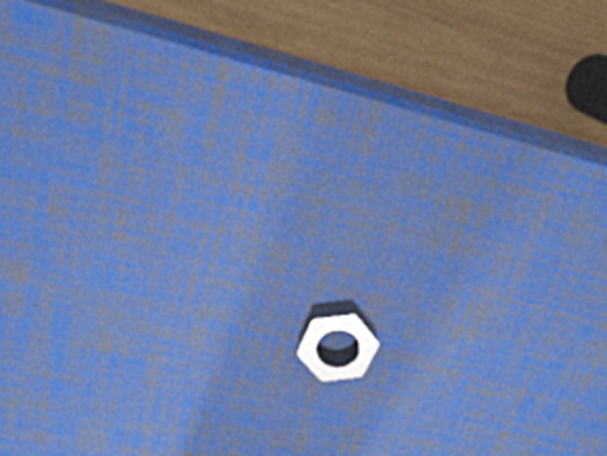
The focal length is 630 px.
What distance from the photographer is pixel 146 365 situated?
0.19 m

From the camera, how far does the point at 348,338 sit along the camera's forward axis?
0.18m

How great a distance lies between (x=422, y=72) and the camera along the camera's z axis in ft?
3.12

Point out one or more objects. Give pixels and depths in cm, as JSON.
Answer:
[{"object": "nut", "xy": [344, 356], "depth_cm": 17.9}]

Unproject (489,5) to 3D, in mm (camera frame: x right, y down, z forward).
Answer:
(269, -320, 917)

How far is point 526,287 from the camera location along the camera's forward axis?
17.6 centimetres

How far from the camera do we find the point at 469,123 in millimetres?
161

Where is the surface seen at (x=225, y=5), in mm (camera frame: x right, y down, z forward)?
(-106, -310, 926)

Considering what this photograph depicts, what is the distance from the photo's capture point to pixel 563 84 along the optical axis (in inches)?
37.52

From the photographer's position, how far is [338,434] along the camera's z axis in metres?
0.19

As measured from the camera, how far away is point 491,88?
3.141ft
